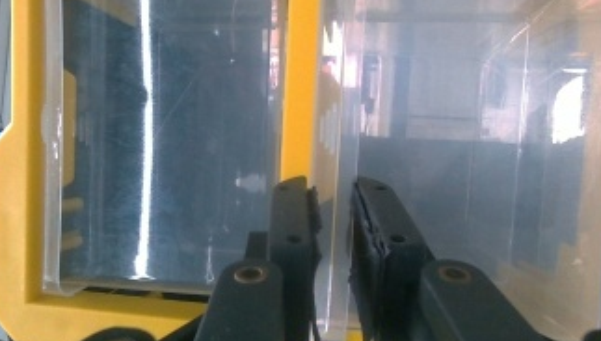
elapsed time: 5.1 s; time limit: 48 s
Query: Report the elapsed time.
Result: 5.1 s
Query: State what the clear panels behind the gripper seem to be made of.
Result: They seem to be made of transparent plastic.
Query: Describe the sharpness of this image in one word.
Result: Blurry
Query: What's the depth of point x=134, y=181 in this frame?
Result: 14.4 cm.
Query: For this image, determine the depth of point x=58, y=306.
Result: 13.1 cm.
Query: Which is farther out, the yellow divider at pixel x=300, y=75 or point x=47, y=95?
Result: Point x=47, y=95.
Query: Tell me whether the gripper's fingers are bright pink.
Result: No, they're dark.
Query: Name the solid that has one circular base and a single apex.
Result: A cone
